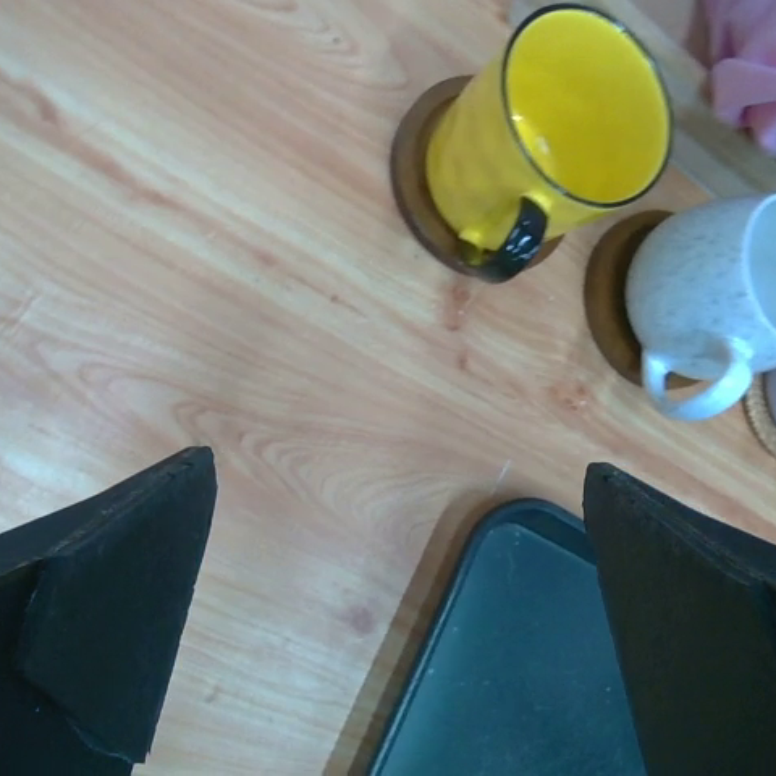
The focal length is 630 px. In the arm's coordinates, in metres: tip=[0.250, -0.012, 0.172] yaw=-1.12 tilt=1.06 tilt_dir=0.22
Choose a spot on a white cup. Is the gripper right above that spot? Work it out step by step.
White cup: pixel (739, 283)
Spot straight below the gripper: (268, 473)
Offset right in the image ≈ 0.193 m
Offset up in the image ≈ 0.092 m
Image right, in the arm's axes = (cos(yaw), sin(yaw)) = (cos(-1.12), sin(-1.12)) = (0.436, -0.900)
Image up, in the arm's axes = (-sin(yaw), cos(yaw)) = (0.900, 0.436)
Move = offset right × image right + offset up × image up = 0.193 × (0.436, -0.900) + 0.092 × (0.900, 0.436) = (0.167, -0.134) m
New position = tip + move = (0.250, -0.012) + (0.167, -0.134) = (0.417, -0.146) m
Length of the move = √(0.167² + (-0.134)²) = 0.214 m
Lined up (within 0.02 m)? 0.214 ≥ 0.02, so no
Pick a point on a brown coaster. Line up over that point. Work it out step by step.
Brown coaster: pixel (610, 259)
Spot straight below the gripper: (268, 473)
Offset right in the image ≈ 0.188 m
Offset up in the image ≈ 0.129 m
Image right, in the arm's axes = (cos(yaw), sin(yaw)) = (cos(-1.12), sin(-1.12)) = (0.436, -0.900)
Image up, in the arm's axes = (-sin(yaw), cos(yaw)) = (0.900, 0.436)
Move = offset right × image right + offset up × image up = 0.188 × (0.436, -0.900) + 0.129 × (0.900, 0.436) = (0.198, -0.113) m
New position = tip + move = (0.250, -0.012) + (0.198, -0.113) = (0.448, -0.125) m
Length of the move = √(0.198² + (-0.113)²) = 0.228 m
Already lined up (within 0.02 m)? 0.228 ≥ 0.02, so no
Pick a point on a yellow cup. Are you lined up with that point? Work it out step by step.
Yellow cup: pixel (553, 138)
Spot straight below the gripper: (268, 473)
Offset right in the image ≈ 0.136 m
Offset up in the image ≈ 0.182 m
Image right, in the arm's axes = (cos(yaw), sin(yaw)) = (cos(-1.12), sin(-1.12)) = (0.436, -0.900)
Image up, in the arm's axes = (-sin(yaw), cos(yaw)) = (0.900, 0.436)
Move = offset right × image right + offset up × image up = 0.136 × (0.436, -0.900) + 0.182 × (0.900, 0.436) = (0.223, -0.043) m
New position = tip + move = (0.250, -0.012) + (0.223, -0.043) = (0.473, -0.055) m
Length of the move = √(0.223² + (-0.043)²) = 0.227 m
Lined up (within 0.02 m)? 0.227 ≥ 0.02, so no
